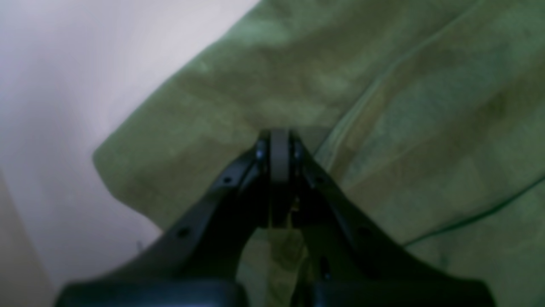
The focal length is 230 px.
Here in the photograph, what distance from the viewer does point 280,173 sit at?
0.095 meters

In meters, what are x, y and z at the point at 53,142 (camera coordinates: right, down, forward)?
(-0.134, -0.008, 0.136)

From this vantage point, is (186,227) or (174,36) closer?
(186,227)

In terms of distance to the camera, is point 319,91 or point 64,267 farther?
point 64,267

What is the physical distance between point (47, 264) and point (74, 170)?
0.321 ft

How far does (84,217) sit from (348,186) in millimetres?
168

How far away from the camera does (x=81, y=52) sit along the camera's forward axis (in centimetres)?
11.7

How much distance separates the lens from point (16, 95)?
13.1cm

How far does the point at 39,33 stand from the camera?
0.385ft

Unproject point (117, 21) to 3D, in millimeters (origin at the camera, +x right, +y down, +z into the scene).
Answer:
(-76, -64, 110)

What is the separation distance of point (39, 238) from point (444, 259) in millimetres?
268

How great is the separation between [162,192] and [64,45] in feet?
0.298

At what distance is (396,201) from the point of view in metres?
0.121

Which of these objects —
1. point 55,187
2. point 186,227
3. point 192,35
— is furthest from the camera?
point 55,187

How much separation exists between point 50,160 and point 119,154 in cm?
5.8

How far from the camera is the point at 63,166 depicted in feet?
0.460

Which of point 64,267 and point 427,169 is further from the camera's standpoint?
point 64,267

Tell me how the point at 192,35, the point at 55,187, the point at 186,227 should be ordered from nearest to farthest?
the point at 186,227, the point at 192,35, the point at 55,187

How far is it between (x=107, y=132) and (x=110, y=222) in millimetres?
61

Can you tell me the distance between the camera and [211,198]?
0.075m

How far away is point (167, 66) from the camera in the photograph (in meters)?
0.113

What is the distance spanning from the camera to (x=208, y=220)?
0.215ft

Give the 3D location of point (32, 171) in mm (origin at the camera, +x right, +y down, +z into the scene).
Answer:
(-158, 10, 147)
